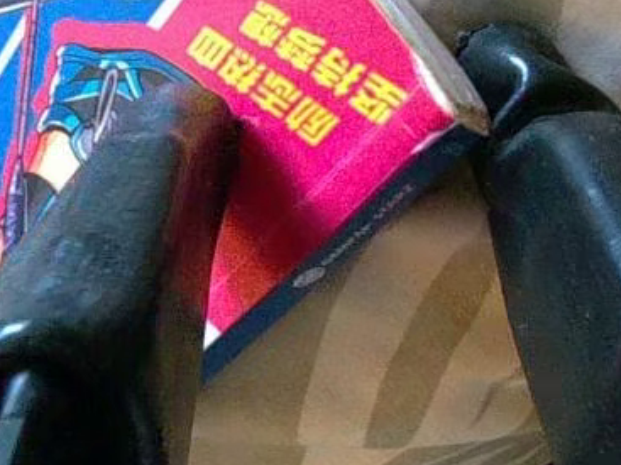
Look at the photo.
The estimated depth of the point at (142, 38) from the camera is 11.2 cm.
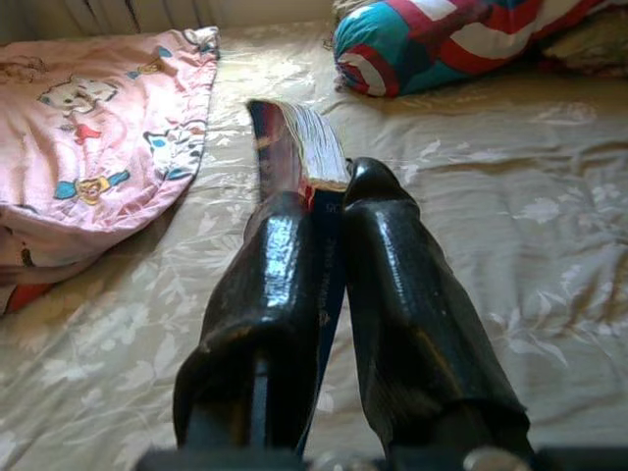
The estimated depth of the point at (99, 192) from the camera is 66.1 cm.
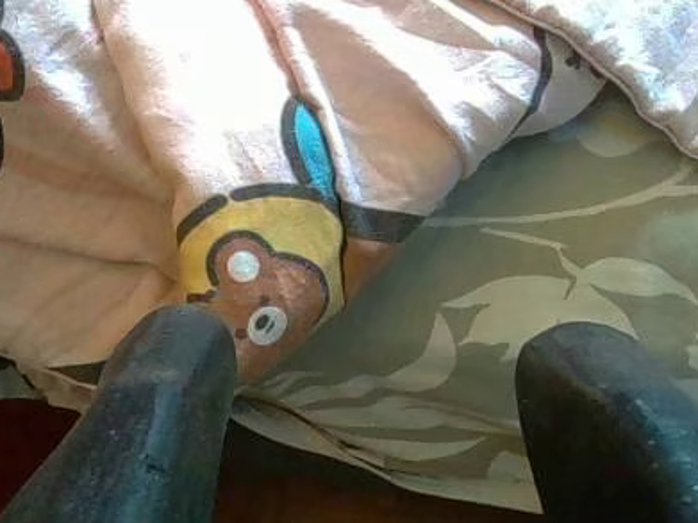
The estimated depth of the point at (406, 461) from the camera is 40.2 cm.
